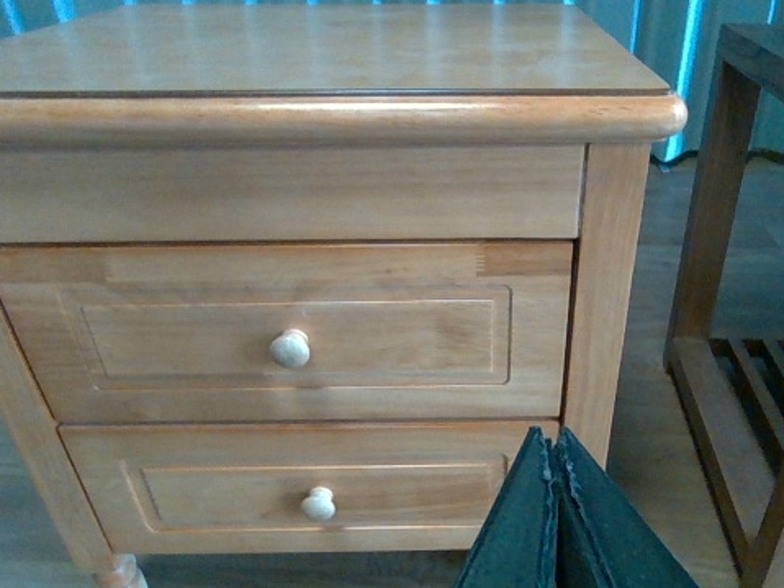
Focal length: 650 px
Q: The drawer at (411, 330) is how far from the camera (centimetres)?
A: 44
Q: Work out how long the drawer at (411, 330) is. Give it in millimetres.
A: 368
